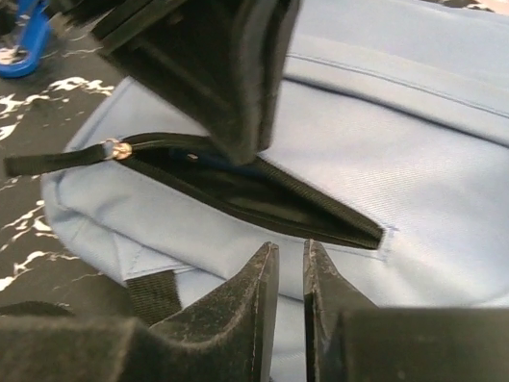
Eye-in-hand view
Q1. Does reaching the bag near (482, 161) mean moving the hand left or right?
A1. right

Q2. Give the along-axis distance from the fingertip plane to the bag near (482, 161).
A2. about 0.101 meters

